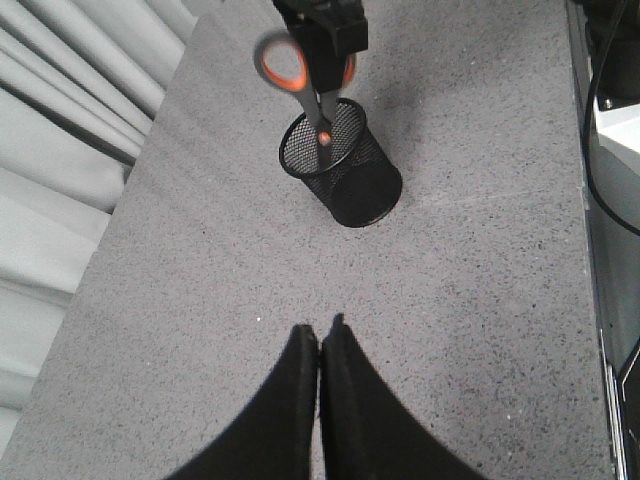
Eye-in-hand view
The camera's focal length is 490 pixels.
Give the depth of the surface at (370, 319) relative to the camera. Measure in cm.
42.9 centimeters

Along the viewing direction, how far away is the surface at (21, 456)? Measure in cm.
55.9 centimeters

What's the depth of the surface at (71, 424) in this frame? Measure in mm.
546 millimeters

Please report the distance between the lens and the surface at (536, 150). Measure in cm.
43.2 centimeters

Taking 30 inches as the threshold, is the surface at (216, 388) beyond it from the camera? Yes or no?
no

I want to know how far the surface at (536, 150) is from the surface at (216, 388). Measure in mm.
366 millimeters

